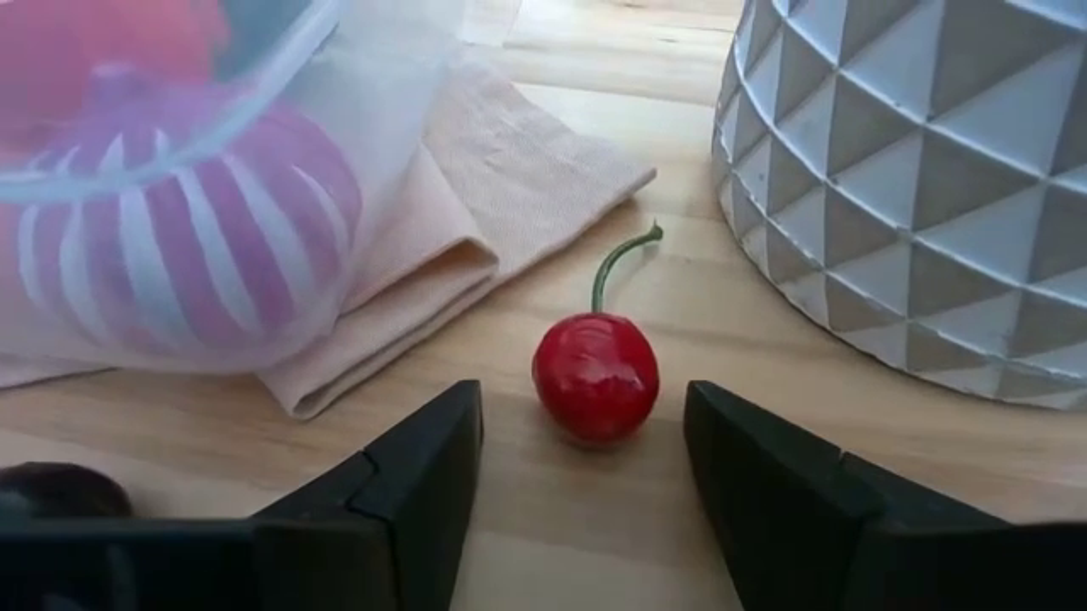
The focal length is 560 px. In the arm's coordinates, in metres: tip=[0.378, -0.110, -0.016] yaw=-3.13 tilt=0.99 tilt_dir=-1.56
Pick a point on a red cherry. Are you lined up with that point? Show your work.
Red cherry: at (598, 374)
Where the gripper would land if it went straight down: (594, 406)
Error right in the image ≈ -0.001 m
Error up in the image ≈ -0.002 m
Image right, in the arm's axes = (cos(yaw), sin(yaw)) = (cos(-3.13), sin(-3.13)) = (-1.000, -0.012)
Image up, in the arm's axes = (-sin(yaw), cos(yaw)) = (0.012, -1.000)
Move = error right * image right + error up * image up = -0.001 * (-1.000, -0.012) + (-0.002) * (0.012, -1.000) = (0.001, 0.002) m
New position = tip + move = (0.378, -0.110) + (0.001, 0.002) = (0.379, -0.108) m
Distance to move = sqrt(0.001^2 + 0.002^2) = 0.002 m
Lined up (within 0.02 m)? 0.002 < 0.02, so yes
